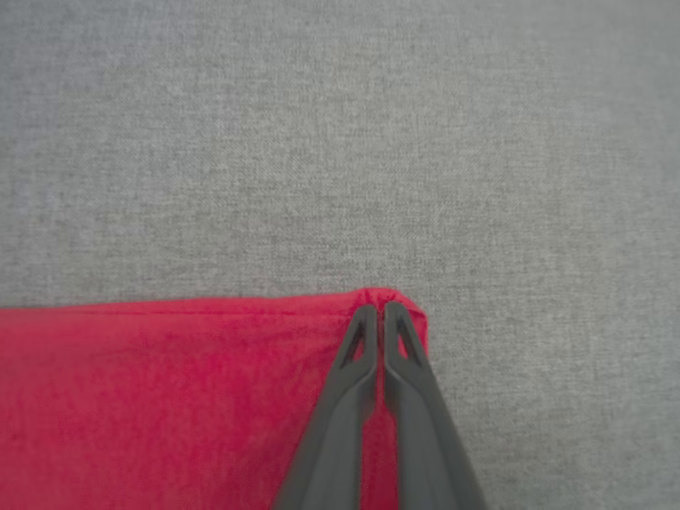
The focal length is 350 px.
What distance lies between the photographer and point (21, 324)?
98 mm

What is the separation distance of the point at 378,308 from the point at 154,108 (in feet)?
0.310

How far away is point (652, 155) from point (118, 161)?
18.2 centimetres

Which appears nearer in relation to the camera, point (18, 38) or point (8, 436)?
point (8, 436)

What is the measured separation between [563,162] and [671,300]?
0.060 m

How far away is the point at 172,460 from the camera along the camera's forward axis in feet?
0.309

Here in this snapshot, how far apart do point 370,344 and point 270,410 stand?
3.6 centimetres

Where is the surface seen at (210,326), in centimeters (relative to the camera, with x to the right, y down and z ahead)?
(-3.4, 1.9, 9.8)

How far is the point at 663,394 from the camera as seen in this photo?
103 millimetres

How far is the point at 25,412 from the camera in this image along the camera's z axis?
9.6 cm

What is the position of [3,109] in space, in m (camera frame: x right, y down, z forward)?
(-0.107, -0.046, 0.117)

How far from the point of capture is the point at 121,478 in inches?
3.68

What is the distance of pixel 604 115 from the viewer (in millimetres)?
119

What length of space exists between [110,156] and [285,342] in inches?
3.10

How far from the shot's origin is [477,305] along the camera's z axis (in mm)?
106

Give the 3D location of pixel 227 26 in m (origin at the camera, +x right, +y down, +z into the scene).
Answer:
(-0.038, -0.079, 0.123)

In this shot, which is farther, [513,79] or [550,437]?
[513,79]

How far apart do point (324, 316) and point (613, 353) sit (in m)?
0.093

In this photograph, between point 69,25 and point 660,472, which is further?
point 69,25

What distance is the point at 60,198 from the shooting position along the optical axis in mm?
111

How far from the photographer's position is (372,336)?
0.084m
